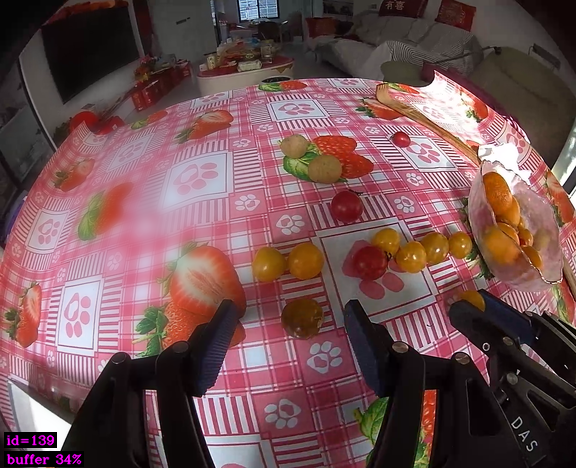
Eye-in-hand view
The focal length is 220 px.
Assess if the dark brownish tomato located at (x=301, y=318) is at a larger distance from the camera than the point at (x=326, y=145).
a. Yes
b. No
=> b.
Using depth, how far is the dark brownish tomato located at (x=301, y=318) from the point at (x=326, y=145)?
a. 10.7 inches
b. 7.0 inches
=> b.
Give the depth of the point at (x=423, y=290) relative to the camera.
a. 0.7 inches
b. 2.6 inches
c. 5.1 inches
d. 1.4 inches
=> c.
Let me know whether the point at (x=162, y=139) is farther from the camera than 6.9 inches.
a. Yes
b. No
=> a.
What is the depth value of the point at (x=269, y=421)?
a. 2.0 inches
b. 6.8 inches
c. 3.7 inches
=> c.
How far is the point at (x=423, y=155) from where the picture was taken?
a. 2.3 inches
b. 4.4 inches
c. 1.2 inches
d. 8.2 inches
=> d.
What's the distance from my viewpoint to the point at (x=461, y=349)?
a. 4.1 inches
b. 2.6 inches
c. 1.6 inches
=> a.
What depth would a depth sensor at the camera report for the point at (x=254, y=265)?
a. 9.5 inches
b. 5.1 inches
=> b.
